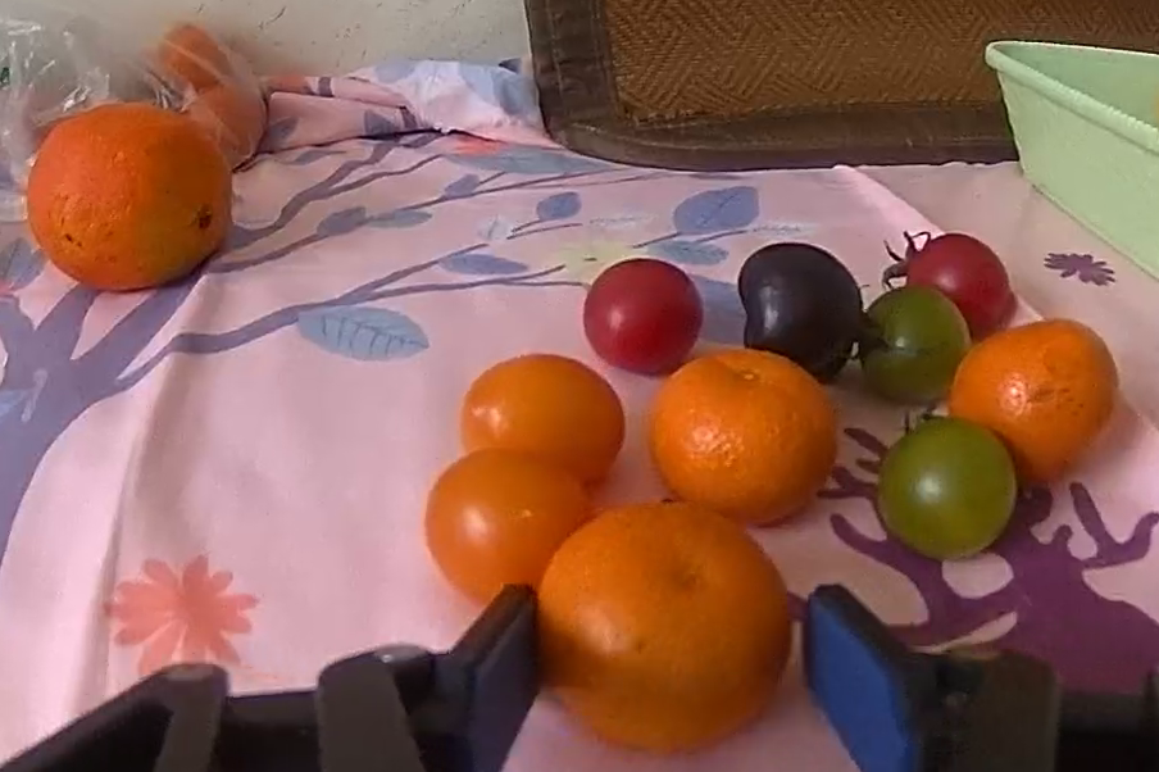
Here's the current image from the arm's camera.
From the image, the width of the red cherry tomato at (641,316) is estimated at 0.029 meters.
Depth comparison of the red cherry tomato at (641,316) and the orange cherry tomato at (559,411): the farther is the red cherry tomato.
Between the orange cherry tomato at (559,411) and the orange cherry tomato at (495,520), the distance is 0.032 meters.
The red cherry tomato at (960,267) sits 0.250 meters from the camera.
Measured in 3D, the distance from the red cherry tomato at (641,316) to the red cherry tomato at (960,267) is 0.089 meters.
